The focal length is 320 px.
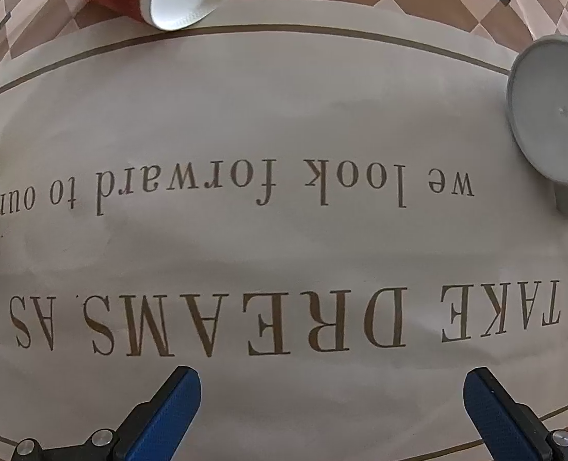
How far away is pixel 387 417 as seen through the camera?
131 mm

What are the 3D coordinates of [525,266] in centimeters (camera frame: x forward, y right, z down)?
(13.6, 13.1, 1.5)

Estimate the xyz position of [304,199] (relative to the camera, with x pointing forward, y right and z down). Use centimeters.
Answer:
(13.2, 0.8, -1.3)

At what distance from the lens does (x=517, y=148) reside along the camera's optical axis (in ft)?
0.450

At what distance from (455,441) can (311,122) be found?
0.188m

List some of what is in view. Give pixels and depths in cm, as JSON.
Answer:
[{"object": "lettered tablecloth", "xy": [334, 249], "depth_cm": 13.2}]

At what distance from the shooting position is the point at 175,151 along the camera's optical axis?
0.130 m

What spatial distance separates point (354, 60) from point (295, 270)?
102 millimetres

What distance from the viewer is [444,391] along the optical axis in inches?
5.24

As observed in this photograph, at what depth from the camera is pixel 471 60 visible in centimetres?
13.7

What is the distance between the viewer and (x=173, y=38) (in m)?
0.131

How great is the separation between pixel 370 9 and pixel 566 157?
0.123 m

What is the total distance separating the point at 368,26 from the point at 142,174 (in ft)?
0.423

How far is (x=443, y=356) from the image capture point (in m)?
0.133

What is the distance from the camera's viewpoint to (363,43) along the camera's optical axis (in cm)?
13.4
